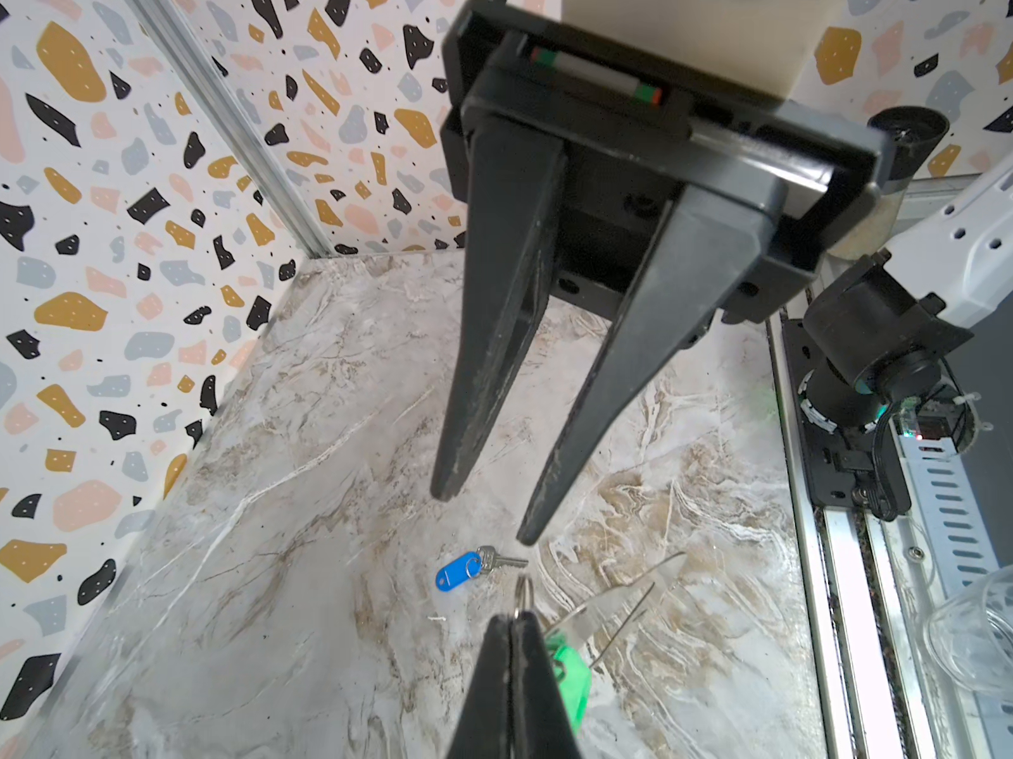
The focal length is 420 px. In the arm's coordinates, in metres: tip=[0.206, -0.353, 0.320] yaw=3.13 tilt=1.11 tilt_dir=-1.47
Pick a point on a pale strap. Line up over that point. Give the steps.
Pale strap: at (619, 598)
Going straight down, the gripper lands at: (589, 708)
Offset right in the image ≈ 0.035 m
Offset up in the image ≈ 0.073 m
Image right, in the arm's axes = (cos(yaw), sin(yaw)) = (cos(3.13), sin(3.13)) = (-1.000, 0.012)
Image up, in the arm's axes = (-sin(yaw), cos(yaw)) = (-0.012, -1.000)
Move = offset right · image right + offset up · image up = 0.035 · (-1.000, 0.012) + 0.073 · (-0.012, -1.000) = (-0.036, -0.073) m
Target = tip + move = (0.206, -0.353) + (-0.036, -0.073) = (0.170, -0.426) m
Distance to move = √((-0.036)² + (-0.073)²) = 0.081 m
Lined up before the move (within 0.02 m)? 0.081 ≥ 0.02, so no
